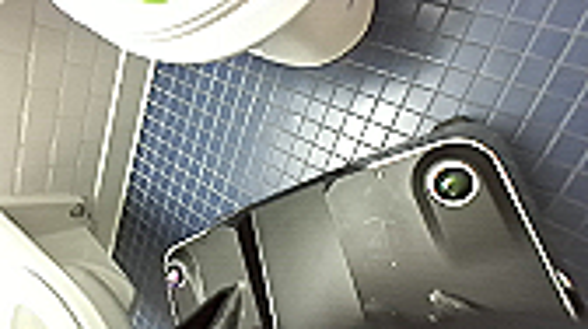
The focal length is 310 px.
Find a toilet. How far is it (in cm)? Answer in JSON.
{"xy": [299, 33], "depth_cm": 48.7}
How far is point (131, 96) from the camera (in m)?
1.039
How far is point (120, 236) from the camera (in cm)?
121.0
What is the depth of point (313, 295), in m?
0.508
